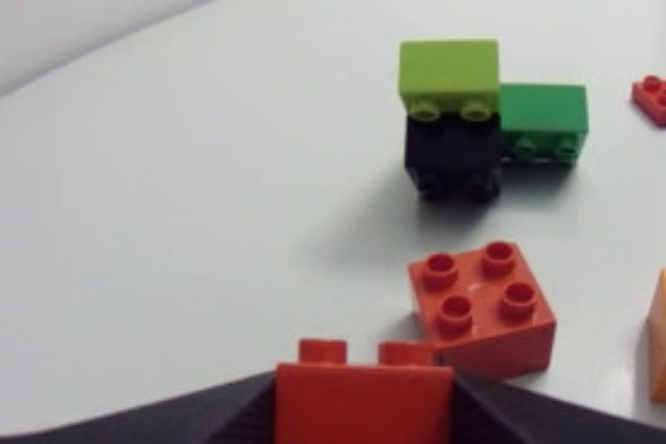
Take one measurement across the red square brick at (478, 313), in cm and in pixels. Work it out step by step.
True span ≈ 3.1 cm
Opposite edges: (420, 326), (546, 300)
Apparent span = √((546 − 420)² + (326 − 300)²) = 129 px
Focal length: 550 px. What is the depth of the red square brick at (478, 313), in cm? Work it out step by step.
Depth = focal length × true span / apparent span = 550 × 3.1 / 129 = 13.2 cm
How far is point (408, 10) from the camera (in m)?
0.40
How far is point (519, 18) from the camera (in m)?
0.36
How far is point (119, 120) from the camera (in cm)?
31.5
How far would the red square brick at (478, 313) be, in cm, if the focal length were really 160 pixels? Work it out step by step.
Depth = focal length × true span / apparent span = 160 × 3.1 / 129 = 3.8 cm
